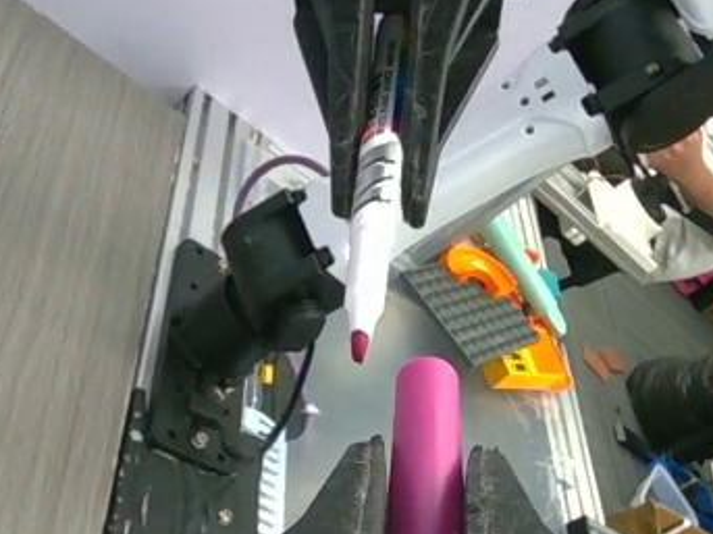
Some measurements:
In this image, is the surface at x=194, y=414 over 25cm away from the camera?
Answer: Yep.
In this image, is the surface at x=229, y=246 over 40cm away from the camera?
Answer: Yep.
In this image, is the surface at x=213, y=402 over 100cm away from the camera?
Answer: Nope.
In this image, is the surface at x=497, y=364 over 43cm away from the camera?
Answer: Yep.
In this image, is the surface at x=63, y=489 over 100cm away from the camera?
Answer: Nope.
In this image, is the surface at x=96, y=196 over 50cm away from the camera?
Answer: Yep.
